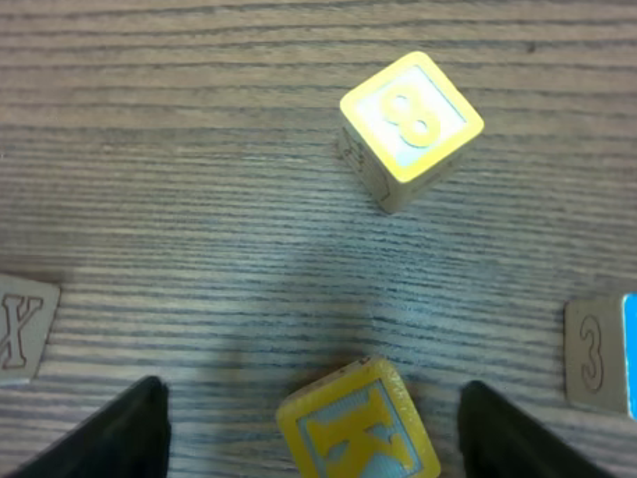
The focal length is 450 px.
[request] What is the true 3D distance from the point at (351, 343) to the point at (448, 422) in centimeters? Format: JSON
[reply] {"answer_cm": 3.6}
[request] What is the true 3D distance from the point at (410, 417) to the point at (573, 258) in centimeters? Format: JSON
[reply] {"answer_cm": 7.9}
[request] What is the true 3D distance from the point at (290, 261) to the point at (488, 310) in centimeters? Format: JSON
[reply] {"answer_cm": 6.4}
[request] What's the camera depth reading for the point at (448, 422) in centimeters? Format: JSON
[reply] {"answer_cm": 13.2}
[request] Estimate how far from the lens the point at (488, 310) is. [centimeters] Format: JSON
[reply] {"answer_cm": 13.9}
